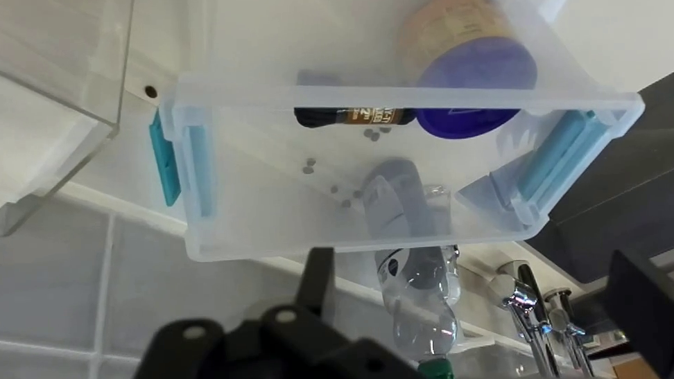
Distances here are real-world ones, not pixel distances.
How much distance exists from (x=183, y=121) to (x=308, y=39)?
0.551ft

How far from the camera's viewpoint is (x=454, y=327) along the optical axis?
0.47 meters

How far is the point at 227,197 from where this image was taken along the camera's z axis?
42.6 cm

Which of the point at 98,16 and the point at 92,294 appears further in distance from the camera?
the point at 92,294

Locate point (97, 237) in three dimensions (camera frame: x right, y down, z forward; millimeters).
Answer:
(-158, 32, 349)

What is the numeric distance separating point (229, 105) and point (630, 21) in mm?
354

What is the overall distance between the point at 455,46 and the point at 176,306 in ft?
0.87

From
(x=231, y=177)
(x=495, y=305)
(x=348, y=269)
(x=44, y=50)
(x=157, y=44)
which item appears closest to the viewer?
(x=44, y=50)

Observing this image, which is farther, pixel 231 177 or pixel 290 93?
pixel 231 177

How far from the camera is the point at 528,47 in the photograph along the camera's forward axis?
32.8cm

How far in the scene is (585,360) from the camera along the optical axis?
0.88m

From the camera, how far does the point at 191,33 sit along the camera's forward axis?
1.255ft

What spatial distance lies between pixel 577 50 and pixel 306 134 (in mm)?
252

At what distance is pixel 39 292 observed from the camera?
30.6 centimetres

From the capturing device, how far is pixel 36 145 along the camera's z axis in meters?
0.24

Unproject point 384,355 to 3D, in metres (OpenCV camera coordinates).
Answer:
(0.009, 0.030, 0.092)

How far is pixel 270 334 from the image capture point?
109mm
